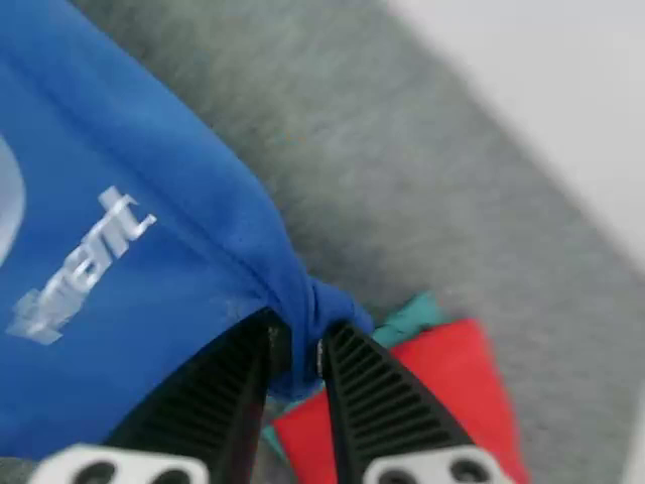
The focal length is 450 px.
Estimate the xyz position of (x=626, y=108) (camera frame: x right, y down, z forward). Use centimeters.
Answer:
(27.3, -12.5, 42.2)

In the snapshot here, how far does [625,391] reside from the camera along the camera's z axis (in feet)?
1.581

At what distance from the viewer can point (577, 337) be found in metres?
0.460

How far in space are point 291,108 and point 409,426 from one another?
30.5cm

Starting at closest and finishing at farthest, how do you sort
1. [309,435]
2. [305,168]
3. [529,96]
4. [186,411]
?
[186,411] → [309,435] → [305,168] → [529,96]

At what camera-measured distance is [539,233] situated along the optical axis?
1.501ft

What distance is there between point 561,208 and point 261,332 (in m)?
0.448

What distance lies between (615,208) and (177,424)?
548mm

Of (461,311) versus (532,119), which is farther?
(532,119)

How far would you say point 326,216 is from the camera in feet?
1.157

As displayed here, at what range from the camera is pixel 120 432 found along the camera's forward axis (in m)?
0.081

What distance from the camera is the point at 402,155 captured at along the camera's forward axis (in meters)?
0.395

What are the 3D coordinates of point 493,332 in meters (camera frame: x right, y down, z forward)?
(0.145, 0.081, 0.411)

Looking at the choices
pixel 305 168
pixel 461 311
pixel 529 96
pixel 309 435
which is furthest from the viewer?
pixel 529 96

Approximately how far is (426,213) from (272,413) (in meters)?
0.207

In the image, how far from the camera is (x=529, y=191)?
461mm

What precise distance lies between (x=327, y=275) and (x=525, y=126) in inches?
11.04

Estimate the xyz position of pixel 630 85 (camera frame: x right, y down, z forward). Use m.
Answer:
(0.266, -0.141, 0.405)

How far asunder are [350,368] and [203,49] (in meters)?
0.294

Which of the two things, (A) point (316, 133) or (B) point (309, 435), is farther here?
(A) point (316, 133)

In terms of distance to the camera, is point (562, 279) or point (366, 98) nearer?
point (366, 98)

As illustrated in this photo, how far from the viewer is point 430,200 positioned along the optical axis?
401 millimetres

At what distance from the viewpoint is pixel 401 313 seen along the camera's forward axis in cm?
36.0
